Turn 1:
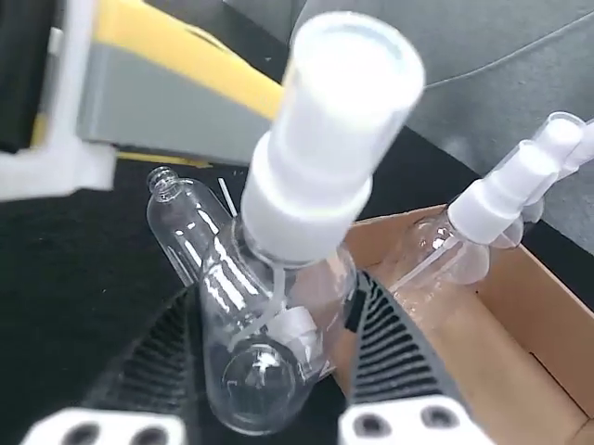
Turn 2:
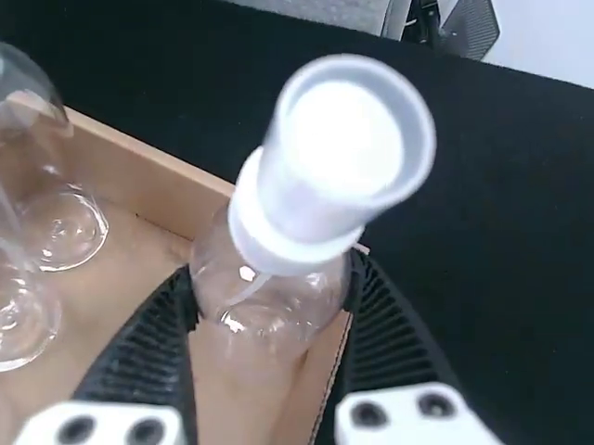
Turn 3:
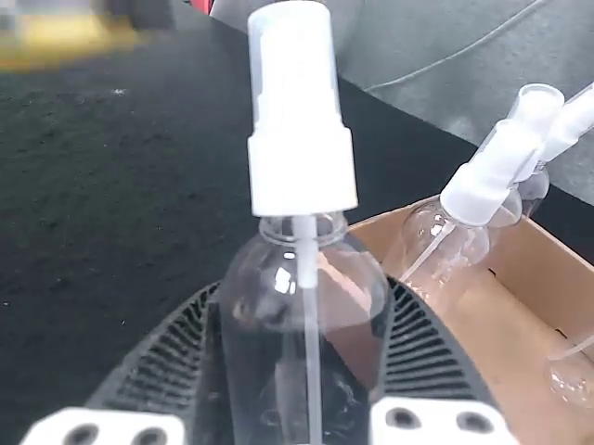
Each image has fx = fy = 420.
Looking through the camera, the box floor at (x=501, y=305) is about 28 cm away.
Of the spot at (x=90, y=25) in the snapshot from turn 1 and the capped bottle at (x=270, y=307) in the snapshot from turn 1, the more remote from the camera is the capped bottle at (x=270, y=307) in the snapshot from turn 1.
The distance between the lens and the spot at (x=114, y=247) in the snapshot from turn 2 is 19 cm.
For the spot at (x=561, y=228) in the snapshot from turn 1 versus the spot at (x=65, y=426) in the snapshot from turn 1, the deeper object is the spot at (x=561, y=228) in the snapshot from turn 1.
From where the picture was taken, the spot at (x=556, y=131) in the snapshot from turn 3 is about 21 cm away.
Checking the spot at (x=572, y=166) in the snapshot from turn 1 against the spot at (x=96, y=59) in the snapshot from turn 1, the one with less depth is the spot at (x=96, y=59) in the snapshot from turn 1.
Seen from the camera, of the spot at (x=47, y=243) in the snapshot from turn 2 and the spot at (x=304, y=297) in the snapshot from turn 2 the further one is the spot at (x=47, y=243) in the snapshot from turn 2.
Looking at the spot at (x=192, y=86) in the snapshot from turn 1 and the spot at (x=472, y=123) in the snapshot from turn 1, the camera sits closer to the spot at (x=192, y=86) in the snapshot from turn 1.
